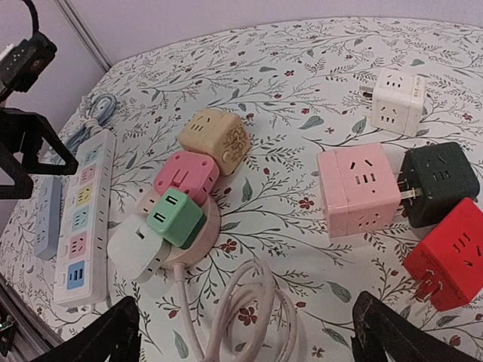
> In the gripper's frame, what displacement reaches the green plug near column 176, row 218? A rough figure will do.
left 5 centimetres; down 3 centimetres; forward 11 centimetres
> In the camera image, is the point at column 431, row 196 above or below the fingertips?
above
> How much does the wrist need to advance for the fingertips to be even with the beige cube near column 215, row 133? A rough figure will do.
20 centimetres
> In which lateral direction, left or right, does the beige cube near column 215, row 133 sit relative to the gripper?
left
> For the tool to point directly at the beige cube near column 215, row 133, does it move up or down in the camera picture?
up
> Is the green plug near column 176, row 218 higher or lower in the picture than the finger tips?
higher
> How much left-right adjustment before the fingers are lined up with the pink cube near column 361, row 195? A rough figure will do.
right 9 centimetres
